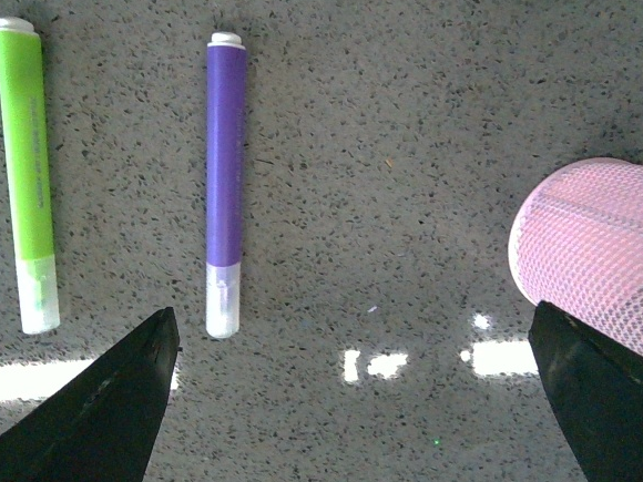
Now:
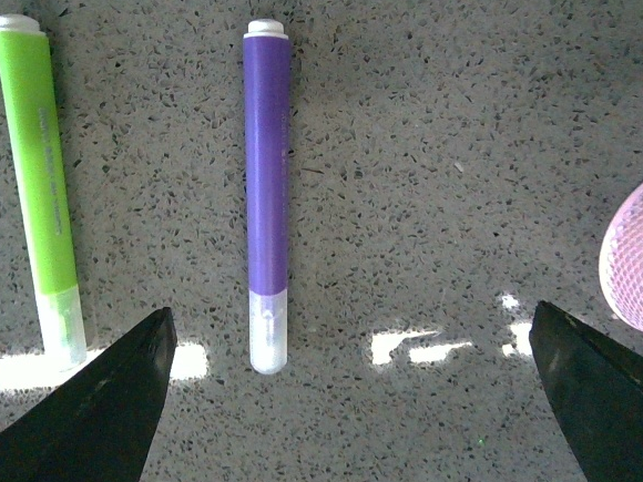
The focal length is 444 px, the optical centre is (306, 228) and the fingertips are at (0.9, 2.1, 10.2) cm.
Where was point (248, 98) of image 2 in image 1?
[210, 97]
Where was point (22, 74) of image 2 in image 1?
[16, 68]
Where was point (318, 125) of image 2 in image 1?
[270, 122]
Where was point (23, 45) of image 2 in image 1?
[19, 44]
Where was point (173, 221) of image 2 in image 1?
[142, 201]
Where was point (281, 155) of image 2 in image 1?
[236, 147]
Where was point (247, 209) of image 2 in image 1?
[207, 192]
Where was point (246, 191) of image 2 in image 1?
[207, 176]
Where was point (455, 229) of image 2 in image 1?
[386, 217]
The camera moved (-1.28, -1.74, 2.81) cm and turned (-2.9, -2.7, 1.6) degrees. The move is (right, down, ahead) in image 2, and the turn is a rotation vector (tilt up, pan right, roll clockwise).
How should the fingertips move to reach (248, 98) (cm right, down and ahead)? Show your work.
Match in image 1: (210, 97)
Lens distortion: small
Without the rotation = (210, 97) rotated by (2.9, 2.7, -1.6) degrees = (226, 76)
Disparity in x = 226 − 248 = -22 px
Pixels from centre = 226 − 306 = -80 px
Depth = (focal length × move right − pixels from centre × move ahead) / disparity = (444 × (-1.28) − (-80) × 2.81) / (-22) = (-568.32 − (-224.8)) / (-22) = -343.52 / (-22) = 15.6 cm
Right of the camera = (x − centre x) × depth / focal length = (248 − 306) × 15.6 / 444 = -2.0 cm
Down from the camera = (y − centre y) × depth / focal length = (98 − 228) × 15.6 / 444 = -4.6 cm
From the fingertips = (right, down, depth) − fingertips = (-2.0, -4.6, 15.6) − (0.9, 2.1, 10.2) = (-2.9, -6.7, 5.4) cm
Between the fingers? no
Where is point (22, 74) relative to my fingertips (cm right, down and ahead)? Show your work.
Match in image 1: (16, 68)
Lens distortion: small
Without the rotation = (16, 68) rotated by (2.9, 2.7, -1.6) degrees = (35, 55)
Disparity in y = 55 − 74 = -19 px
Pixels from centre = 55 − 228 = -173 px
Depth = (focal length × move down − pixels from centre × move ahead) / disparity = (444 × (-1.74) − (-173) × 2.81) / (-19) = (-772.56 − (-486.13)) / (-19) = -286.43 / (-19) = 15.1 cm
Right of the camera ≈ -9.8 cm
Down from the camera ≈ -5.3 cm
From the fingertips = (right, down, depth) − fingertips = (-9.8, -5.3, 15.1) − (0.9, 2.1, 10.2) = (-10.7, -7.4, 4.9) cm
Between the fingers? no
